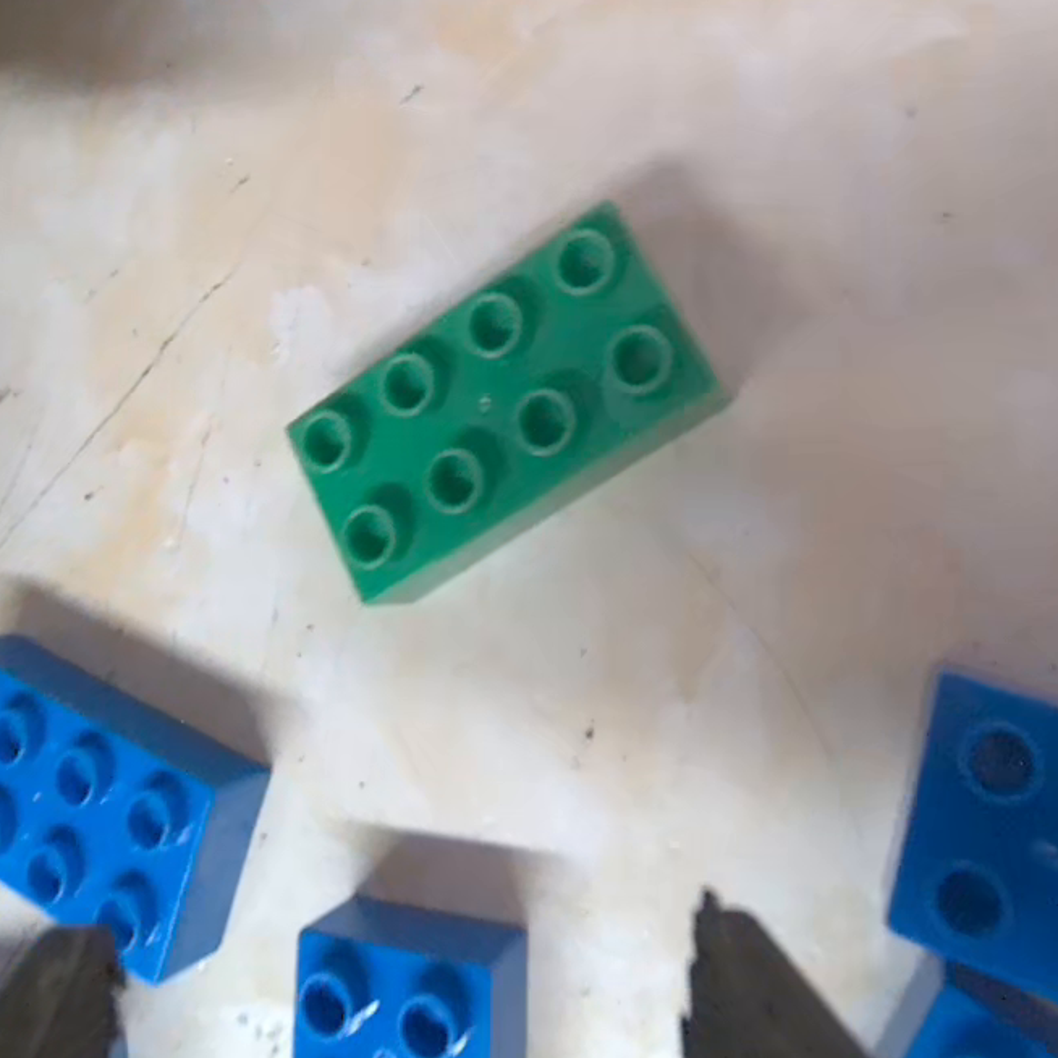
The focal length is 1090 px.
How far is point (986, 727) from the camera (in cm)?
13.4
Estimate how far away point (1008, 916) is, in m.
0.128
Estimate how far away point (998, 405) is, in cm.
15.7
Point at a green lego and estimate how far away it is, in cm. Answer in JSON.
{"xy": [552, 376], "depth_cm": 16.5}
